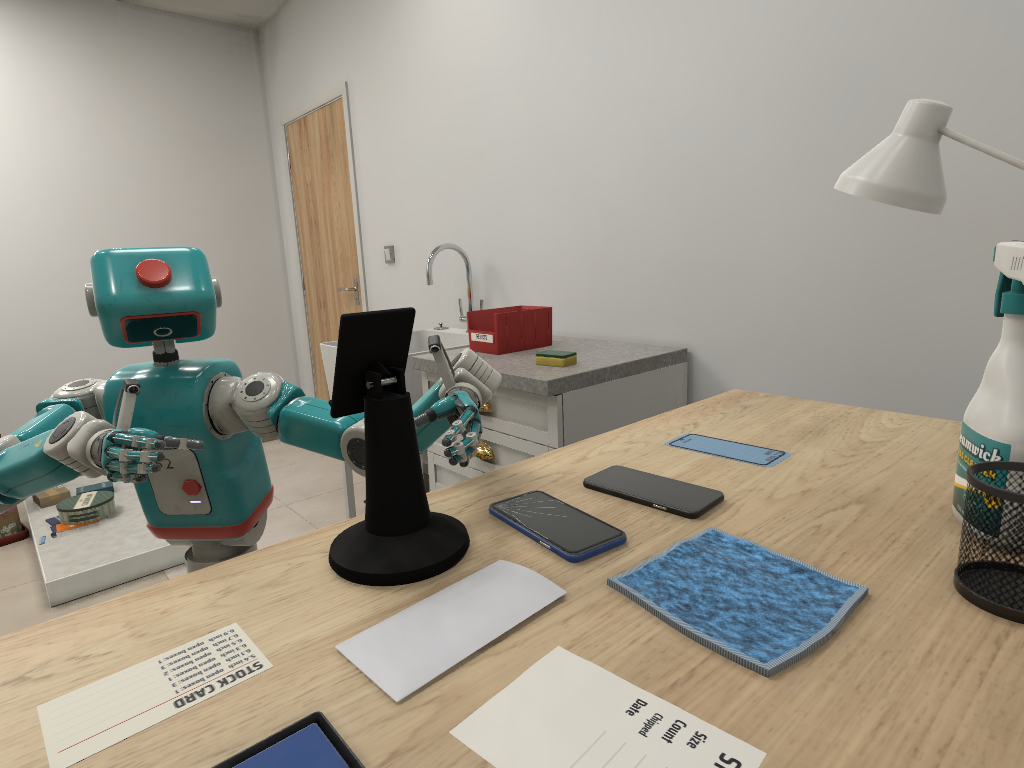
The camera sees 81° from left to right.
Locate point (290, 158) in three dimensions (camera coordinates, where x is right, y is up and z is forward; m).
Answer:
(-1.358, 1.382, 3.670)

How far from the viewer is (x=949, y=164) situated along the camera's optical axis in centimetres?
123.7

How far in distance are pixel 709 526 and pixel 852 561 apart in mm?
128

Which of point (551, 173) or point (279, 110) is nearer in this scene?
point (551, 173)

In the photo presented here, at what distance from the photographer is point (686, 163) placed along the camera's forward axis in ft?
5.520

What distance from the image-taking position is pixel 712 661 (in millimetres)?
410

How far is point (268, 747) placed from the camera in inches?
13.37

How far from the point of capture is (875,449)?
2.660 ft

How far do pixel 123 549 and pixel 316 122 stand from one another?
2.363 m

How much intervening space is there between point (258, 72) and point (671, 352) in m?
3.418

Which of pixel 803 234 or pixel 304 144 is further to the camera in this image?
pixel 304 144

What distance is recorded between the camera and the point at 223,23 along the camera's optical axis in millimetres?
3577

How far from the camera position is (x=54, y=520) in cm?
263.8

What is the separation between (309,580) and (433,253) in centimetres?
187.5

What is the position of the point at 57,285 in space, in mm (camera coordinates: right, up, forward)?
(-2445, 530, 3221)

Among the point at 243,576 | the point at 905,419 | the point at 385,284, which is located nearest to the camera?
the point at 243,576

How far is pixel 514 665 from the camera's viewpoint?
1.360ft

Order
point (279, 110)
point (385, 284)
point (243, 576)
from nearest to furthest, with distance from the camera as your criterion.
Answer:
point (243, 576) < point (385, 284) < point (279, 110)

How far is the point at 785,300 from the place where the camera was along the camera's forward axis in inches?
60.58

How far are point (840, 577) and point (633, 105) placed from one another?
1.617 meters

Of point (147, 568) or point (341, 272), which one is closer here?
point (147, 568)

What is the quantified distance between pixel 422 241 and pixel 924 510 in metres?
2.407

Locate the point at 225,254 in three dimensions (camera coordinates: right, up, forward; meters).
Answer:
(-1.793, 0.811, 3.748)
